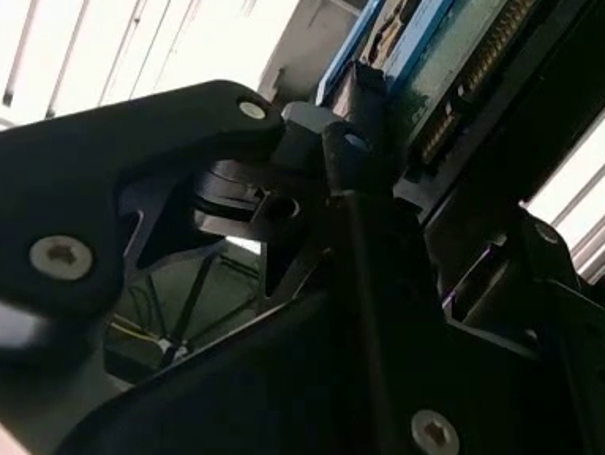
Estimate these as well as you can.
How far apart are the surface at (315,278) and the surface at (482,73) in real space, point to point?
=> 2.1 in
How far apart are the surface at (324,51) and the surface at (161,444) in real space, point to point?
=> 19.6 in
How far apart are the surface at (63,294) and the surface at (168,32) in real space, point to point?
=> 20.4 in
In terms of distance from the camera, does the surface at (324,51) exceed the surface at (482,73)? Return a boolean.
=> True
Could you check which is nearer to the camera, the surface at (161,444) or the surface at (315,278)?
=> The surface at (161,444)
what depth is the surface at (168,32) at
=> 21.5 in
How much distance separates the camera from the surface at (144,209)?
=> 3.8 in
The surface at (63,294) closer than 1 in to the lens? Return a boolean.
=> False
